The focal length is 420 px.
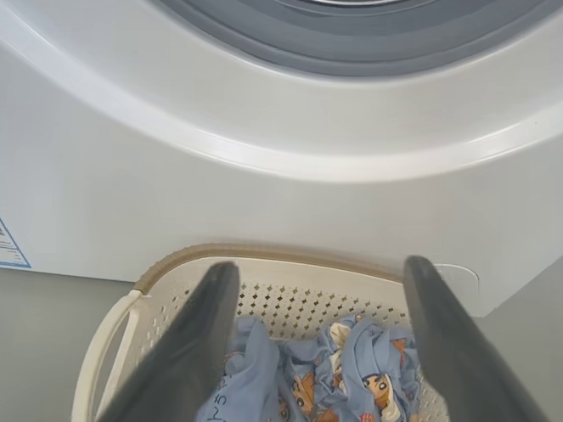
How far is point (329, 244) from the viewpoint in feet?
1.225

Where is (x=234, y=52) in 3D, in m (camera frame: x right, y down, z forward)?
(-0.027, -0.093, 0.247)

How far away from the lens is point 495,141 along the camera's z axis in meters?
0.275

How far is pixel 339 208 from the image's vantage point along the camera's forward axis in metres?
0.332

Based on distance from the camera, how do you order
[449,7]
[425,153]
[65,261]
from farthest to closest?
[65,261], [425,153], [449,7]

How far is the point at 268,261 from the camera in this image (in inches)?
14.56

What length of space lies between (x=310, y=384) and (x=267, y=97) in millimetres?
261

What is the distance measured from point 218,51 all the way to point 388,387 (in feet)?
0.919

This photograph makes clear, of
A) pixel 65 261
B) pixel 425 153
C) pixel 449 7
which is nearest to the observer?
pixel 449 7

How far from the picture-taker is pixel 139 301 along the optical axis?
0.319m

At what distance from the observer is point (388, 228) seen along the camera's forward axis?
0.351 meters

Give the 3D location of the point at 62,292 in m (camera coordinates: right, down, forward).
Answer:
(-0.221, 0.083, 0.452)

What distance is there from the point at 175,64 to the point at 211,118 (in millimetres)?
42

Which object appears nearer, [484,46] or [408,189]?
[484,46]

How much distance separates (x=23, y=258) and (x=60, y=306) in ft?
0.206

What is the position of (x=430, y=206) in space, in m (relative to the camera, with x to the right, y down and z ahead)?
(0.119, -0.003, 0.325)

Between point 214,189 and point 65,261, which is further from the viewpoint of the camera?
point 65,261

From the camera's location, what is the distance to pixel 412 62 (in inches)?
9.57

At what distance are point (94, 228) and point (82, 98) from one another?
0.140 m

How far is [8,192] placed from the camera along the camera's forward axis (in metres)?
0.334

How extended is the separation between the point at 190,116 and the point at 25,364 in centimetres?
29.1

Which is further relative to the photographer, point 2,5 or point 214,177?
point 214,177

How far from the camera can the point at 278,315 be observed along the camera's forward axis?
415 millimetres
